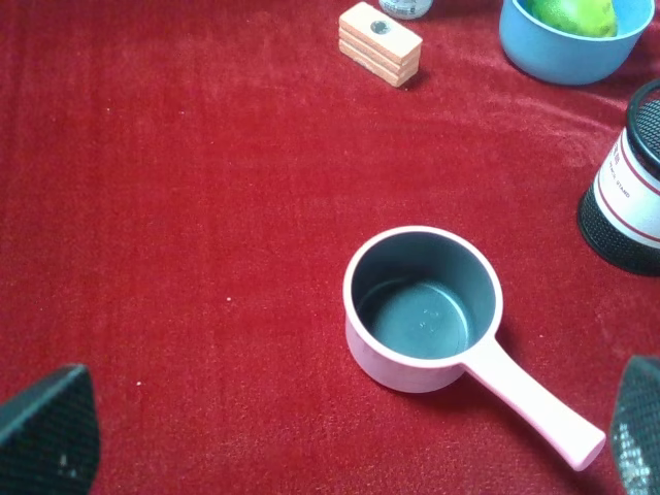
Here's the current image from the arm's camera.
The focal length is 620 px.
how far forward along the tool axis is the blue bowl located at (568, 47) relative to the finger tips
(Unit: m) About 0.387 meters.
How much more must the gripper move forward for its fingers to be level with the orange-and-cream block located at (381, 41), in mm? 406 millimeters more.
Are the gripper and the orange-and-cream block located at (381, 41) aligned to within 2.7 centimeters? No.
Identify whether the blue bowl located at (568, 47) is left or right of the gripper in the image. For the blue bowl located at (568, 47), it's right.
